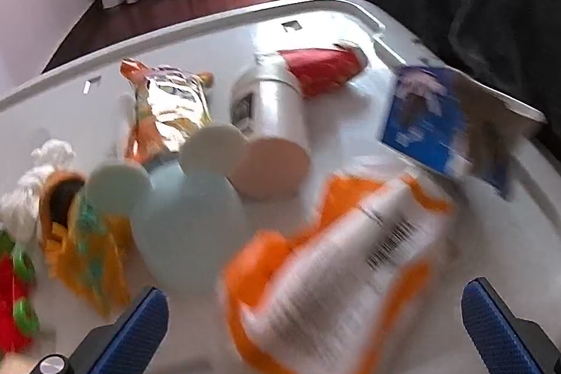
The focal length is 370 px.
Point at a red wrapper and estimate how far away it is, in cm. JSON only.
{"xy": [324, 66], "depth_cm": 25.6}
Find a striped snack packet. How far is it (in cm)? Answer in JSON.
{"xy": [170, 108], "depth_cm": 20.9}
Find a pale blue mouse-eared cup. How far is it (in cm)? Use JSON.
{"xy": [188, 226], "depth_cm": 15.8}
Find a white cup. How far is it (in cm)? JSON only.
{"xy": [271, 125], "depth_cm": 18.6}
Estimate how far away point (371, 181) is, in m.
0.158
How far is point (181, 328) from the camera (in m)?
0.158
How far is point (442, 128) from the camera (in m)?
0.154
